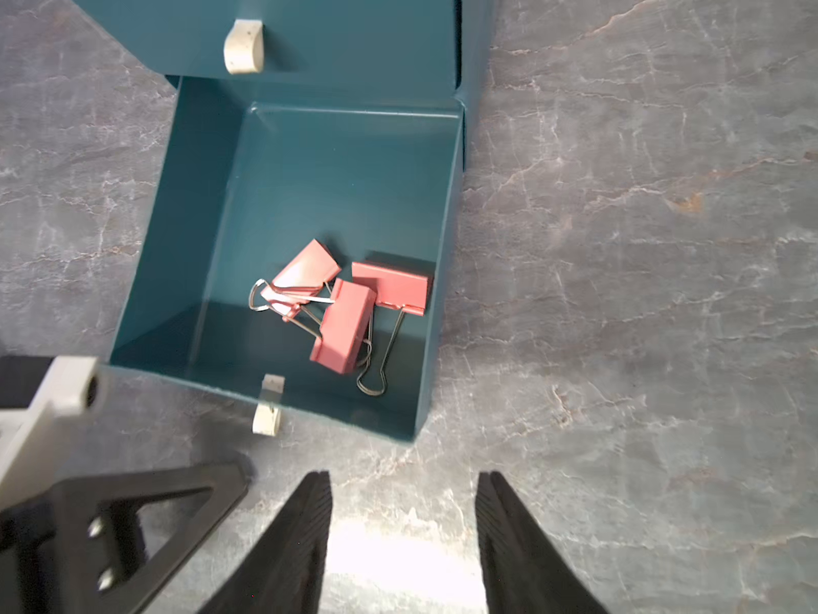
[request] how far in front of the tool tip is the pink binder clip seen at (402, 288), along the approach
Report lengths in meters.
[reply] 0.139 meters
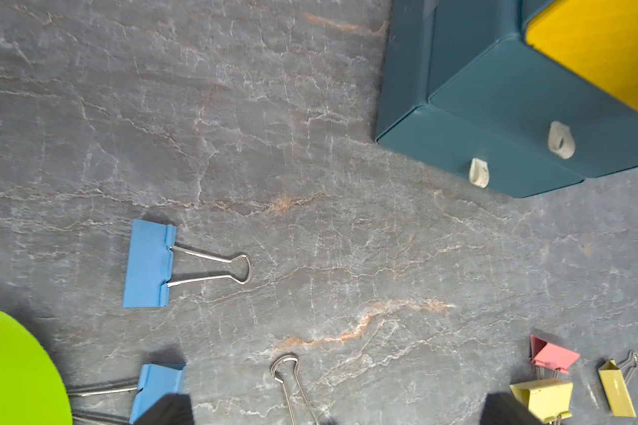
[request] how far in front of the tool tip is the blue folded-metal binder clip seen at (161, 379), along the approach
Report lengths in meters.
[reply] 0.082 meters
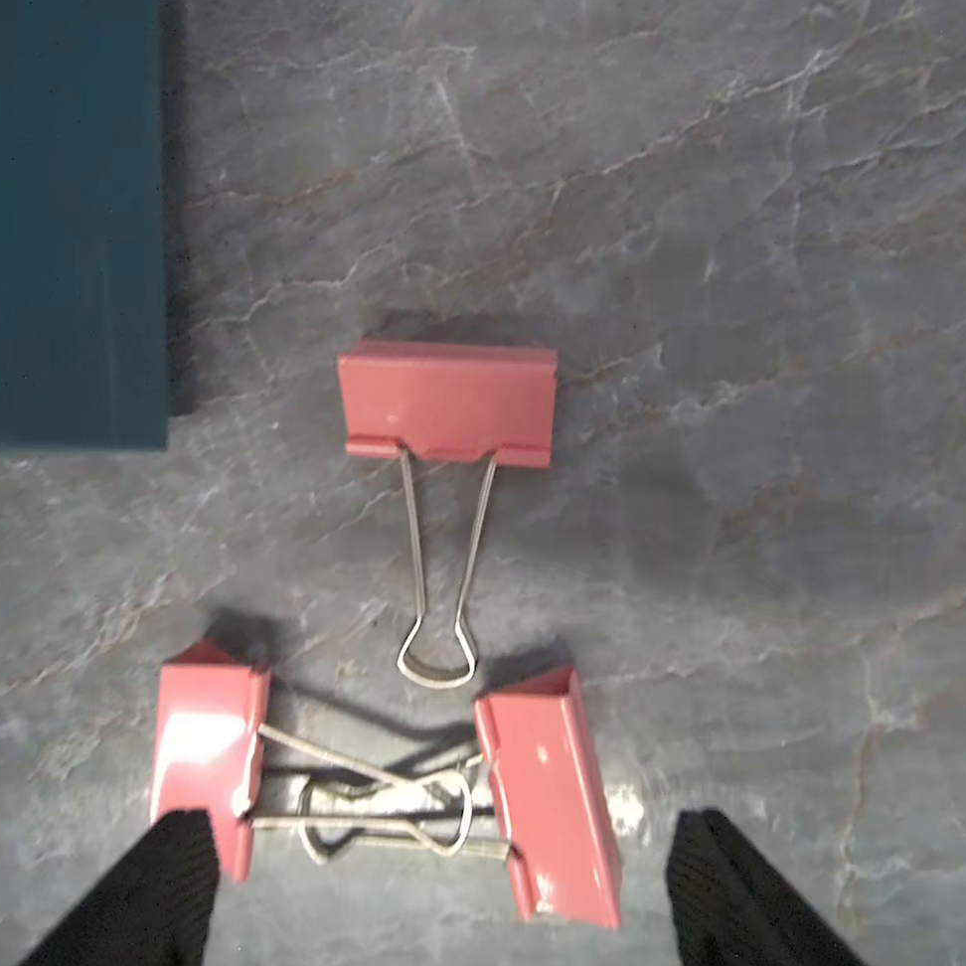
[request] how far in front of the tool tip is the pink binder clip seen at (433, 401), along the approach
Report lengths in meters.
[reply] 0.086 meters
